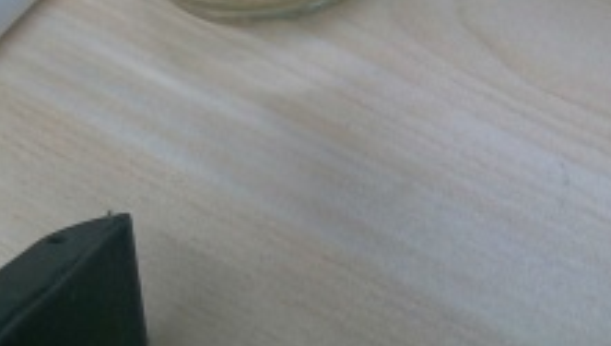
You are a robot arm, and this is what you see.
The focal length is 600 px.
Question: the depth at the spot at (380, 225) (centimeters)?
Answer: The depth is 10.5 cm.

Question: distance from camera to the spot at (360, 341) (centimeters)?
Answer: The depth is 9.6 cm.

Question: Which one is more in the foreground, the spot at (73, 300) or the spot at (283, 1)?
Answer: The spot at (73, 300) is the nearer one.

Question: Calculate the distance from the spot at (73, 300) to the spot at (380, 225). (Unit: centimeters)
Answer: Around 5.3 cm.

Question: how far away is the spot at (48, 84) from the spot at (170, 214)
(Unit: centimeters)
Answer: Just about 4.2 cm.

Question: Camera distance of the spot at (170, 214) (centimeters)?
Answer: 11.1 cm, roughly.

